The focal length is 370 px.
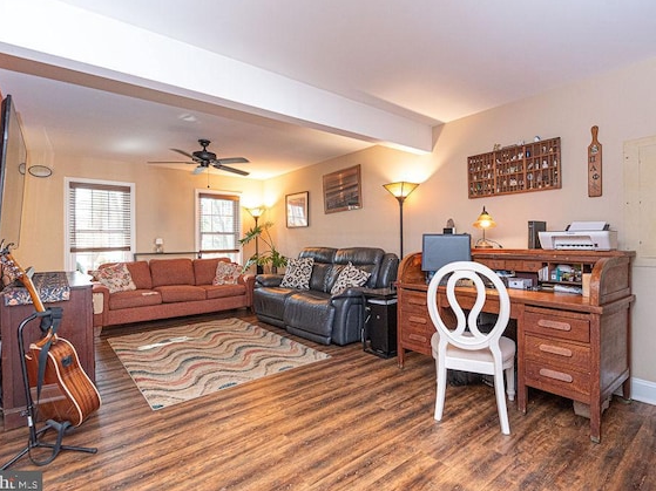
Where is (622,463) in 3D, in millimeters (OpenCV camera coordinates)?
(1532, 1135, 1872)

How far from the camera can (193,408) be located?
2.57 meters

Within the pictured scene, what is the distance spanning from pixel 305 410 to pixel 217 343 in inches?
74.4

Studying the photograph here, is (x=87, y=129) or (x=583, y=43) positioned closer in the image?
(x=583, y=43)

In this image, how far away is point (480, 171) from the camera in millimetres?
3574

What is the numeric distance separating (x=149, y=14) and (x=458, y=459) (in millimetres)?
2965

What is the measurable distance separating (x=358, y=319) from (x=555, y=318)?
6.87ft

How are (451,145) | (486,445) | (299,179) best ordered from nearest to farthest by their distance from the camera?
(486,445) < (451,145) < (299,179)

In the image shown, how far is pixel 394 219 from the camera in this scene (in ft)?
14.9

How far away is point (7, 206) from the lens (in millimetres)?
2503

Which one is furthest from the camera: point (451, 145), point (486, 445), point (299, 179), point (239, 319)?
point (299, 179)

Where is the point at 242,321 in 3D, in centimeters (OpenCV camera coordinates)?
(-118, 106, 513)

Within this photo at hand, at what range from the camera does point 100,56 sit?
2.10 m

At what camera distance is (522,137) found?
10.7 feet

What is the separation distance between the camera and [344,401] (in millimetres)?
2627

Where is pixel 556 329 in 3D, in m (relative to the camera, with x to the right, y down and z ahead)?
(1.42, 0.53, 2.25)

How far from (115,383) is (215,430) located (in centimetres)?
129

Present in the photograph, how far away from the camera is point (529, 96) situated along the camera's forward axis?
3.20 metres

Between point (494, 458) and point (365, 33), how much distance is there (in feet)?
8.33

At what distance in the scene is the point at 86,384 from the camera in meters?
2.29

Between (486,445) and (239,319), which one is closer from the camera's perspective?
(486,445)

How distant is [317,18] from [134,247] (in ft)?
16.8

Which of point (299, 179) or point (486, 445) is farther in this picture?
point (299, 179)
